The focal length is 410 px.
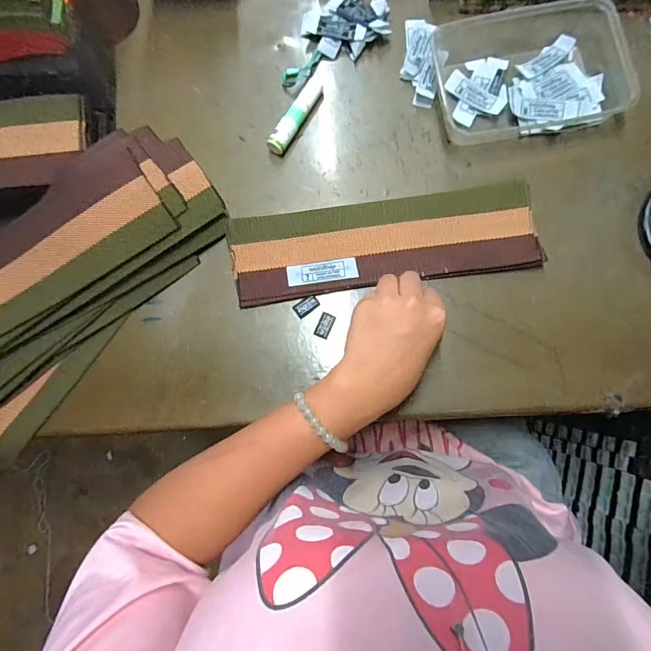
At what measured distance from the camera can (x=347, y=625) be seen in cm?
19.2

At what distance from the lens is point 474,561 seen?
9.16 inches

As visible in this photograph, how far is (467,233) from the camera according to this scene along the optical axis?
38.0cm

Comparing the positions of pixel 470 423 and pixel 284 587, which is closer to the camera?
pixel 284 587

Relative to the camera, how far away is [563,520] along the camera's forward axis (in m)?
0.427

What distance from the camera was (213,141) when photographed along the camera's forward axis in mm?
410

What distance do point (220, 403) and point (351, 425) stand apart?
14.0 cm

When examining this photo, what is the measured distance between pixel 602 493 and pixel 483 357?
1.618ft

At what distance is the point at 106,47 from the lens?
42.5 cm

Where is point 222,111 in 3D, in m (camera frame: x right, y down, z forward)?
(-0.106, -0.220, 0.417)

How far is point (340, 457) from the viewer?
17.41 inches

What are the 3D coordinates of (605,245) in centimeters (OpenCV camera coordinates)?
(26.3, -7.5, 38.0)

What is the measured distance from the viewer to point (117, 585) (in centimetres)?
24.8

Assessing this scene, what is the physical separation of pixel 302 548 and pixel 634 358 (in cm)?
33.1

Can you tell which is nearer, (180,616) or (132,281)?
(180,616)

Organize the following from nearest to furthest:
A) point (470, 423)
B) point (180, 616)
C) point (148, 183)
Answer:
point (180, 616) < point (148, 183) < point (470, 423)

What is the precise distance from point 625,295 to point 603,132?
16.5 centimetres

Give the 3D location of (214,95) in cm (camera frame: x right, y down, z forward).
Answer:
(-11.5, -23.8, 42.0)

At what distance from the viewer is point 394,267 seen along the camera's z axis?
1.244ft

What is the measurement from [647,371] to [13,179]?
22.64 inches

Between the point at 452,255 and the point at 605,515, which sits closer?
the point at 452,255

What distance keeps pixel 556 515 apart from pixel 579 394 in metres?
0.155

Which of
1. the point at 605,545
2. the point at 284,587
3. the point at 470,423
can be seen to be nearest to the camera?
the point at 284,587
